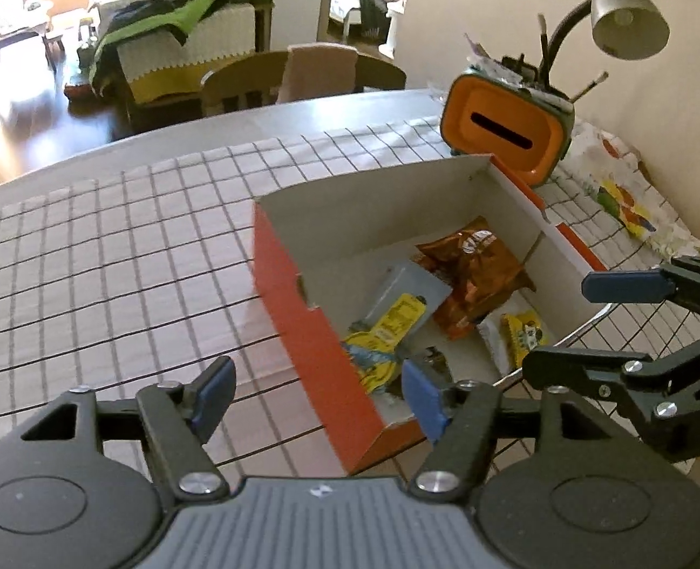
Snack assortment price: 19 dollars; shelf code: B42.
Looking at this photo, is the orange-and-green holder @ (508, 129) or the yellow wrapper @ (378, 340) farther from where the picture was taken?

orange-and-green holder

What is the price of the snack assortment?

The snack assortment costs 19 dollars.

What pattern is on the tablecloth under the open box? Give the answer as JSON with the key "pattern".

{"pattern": "grid of dark lines"}

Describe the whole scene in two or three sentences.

An open box with a few small packets inside sits on a table covered with a cloth, and dark gripper parts show along the bottom and right edges. Behind it are an orange container with a slot, a lamp and a wooden chair. The room beyond has a shiny dark floor and bright light at the upper left.

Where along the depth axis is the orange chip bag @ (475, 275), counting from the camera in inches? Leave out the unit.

14.0

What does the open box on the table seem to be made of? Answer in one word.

Cardboard

